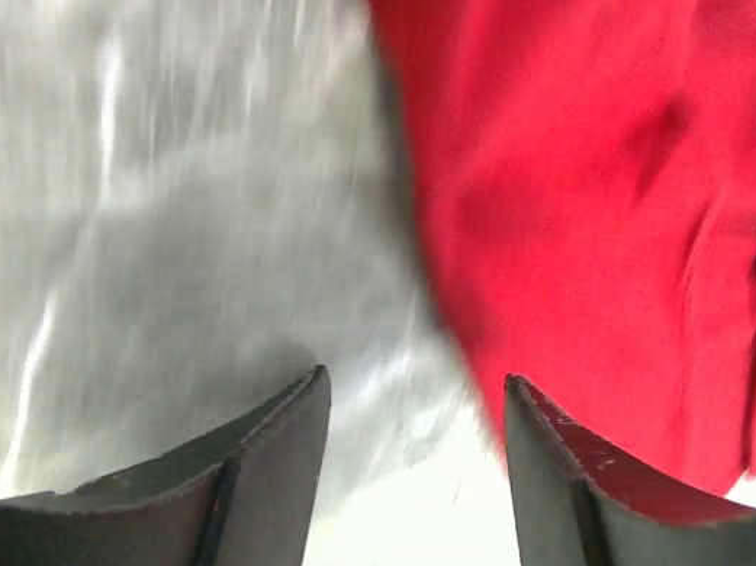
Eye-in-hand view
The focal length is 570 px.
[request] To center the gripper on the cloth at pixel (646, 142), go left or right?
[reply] Measured against the claw, the cloth at pixel (646, 142) lies right.
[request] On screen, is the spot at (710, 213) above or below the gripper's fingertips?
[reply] In the image, the spot at (710, 213) is above the gripper's fingertips.
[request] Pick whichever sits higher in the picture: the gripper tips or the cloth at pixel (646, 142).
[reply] The cloth at pixel (646, 142) is higher in the picture.
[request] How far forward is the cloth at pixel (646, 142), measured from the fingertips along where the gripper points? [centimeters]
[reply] The gripper's remaining advance to be level with the cloth at pixel (646, 142) is 8.1 centimeters.
